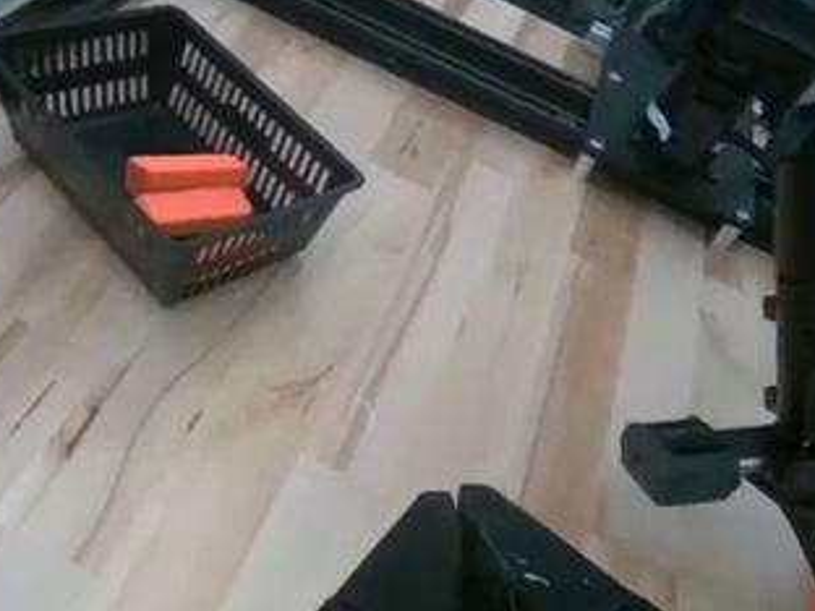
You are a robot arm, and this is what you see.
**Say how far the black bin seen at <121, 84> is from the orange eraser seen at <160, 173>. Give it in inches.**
Best guess: 3.2 in.

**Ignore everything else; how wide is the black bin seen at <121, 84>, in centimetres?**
Close to 16.0 cm.

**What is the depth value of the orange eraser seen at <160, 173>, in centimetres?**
It's roughly 40.4 cm from the lens.

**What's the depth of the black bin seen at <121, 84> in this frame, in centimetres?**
About 44.8 cm.

